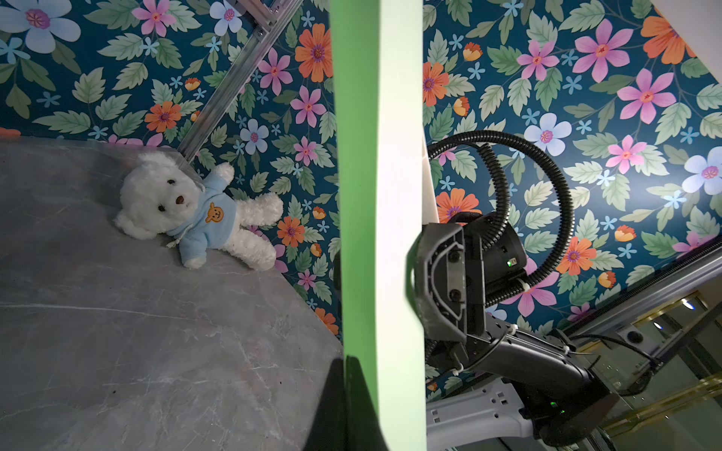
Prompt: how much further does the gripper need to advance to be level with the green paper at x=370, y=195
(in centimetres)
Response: 1.1 cm or so.

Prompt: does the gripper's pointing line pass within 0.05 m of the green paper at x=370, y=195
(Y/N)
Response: N

